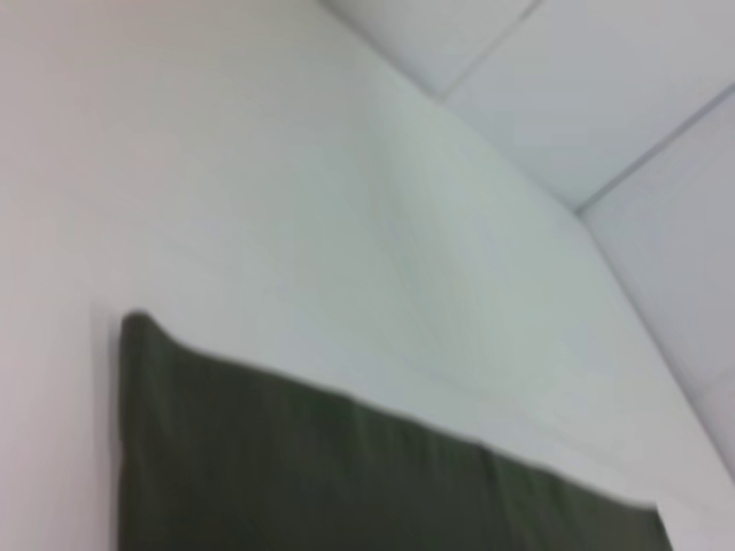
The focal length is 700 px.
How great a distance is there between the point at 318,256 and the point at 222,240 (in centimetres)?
8.7

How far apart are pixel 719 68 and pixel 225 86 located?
82.9 cm

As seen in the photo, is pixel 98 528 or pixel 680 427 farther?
pixel 680 427

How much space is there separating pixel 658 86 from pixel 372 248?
2.363ft

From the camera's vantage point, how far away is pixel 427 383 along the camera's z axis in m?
0.468

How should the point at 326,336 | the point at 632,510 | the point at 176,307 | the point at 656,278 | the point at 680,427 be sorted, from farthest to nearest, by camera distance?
the point at 656,278 → the point at 680,427 → the point at 632,510 → the point at 326,336 → the point at 176,307

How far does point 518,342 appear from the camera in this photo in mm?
637

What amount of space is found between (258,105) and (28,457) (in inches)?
14.67

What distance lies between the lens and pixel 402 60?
949 millimetres

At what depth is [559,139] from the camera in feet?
3.590

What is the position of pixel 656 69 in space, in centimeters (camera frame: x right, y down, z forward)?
(43.0, -30.6, 102.6)

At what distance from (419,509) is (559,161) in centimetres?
86.5

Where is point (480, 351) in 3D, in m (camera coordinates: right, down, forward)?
(0.097, 0.058, 0.564)

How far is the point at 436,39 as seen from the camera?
0.936m

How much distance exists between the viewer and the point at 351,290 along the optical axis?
0.472m

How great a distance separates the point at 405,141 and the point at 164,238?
17.93 inches

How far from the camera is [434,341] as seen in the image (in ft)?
1.690

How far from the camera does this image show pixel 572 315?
819mm

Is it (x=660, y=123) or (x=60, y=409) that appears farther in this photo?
(x=660, y=123)

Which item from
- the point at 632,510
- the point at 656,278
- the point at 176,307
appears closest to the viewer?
the point at 176,307

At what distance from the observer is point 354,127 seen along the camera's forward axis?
0.679 metres

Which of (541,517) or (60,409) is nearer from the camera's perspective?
(60,409)

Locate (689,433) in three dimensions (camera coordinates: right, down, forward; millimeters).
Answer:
(403, 188, 865)
